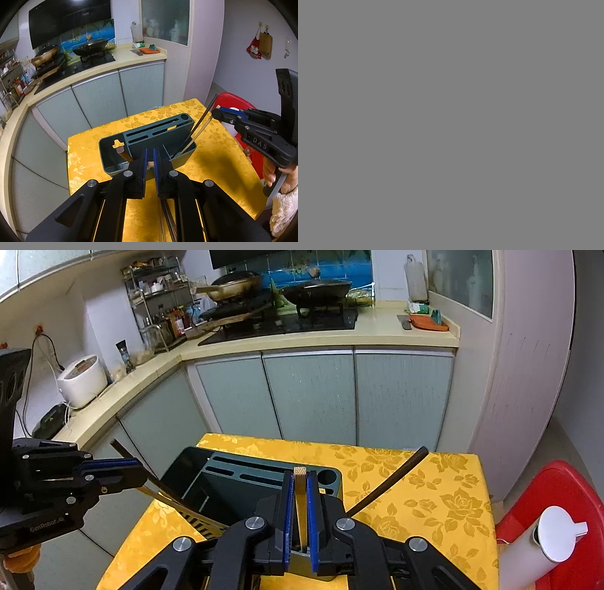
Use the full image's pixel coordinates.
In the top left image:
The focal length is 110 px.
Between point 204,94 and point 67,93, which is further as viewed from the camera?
point 204,94

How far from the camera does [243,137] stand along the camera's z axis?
0.326 feet

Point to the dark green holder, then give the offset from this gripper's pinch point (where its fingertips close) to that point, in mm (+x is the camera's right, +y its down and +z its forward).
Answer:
(149,137), offset (1, -7, 94)

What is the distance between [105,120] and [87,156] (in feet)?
2.26

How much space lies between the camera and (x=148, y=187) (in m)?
0.30

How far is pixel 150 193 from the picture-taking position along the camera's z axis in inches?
11.42

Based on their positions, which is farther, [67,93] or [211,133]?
[67,93]

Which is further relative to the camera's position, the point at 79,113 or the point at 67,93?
the point at 79,113

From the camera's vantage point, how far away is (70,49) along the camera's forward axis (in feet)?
2.64

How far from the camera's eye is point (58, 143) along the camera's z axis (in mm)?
910

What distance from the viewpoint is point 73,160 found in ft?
1.15

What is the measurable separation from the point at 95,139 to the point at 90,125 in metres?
0.64

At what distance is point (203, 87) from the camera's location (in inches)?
33.52

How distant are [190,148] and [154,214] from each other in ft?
0.70

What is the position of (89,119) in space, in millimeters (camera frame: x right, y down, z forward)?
(-521, -37, 922)

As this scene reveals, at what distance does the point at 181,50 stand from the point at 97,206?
0.82m

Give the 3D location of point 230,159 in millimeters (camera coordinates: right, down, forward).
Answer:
(312, 136, 338)

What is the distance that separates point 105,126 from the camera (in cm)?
46.1
